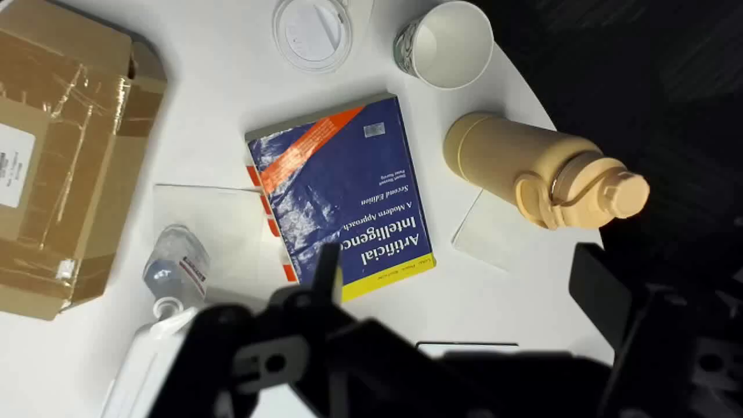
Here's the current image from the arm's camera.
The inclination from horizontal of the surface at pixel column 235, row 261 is 1 degree.
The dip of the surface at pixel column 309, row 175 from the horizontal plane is 3 degrees.
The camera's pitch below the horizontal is 65 degrees.
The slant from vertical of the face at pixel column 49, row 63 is 85 degrees.
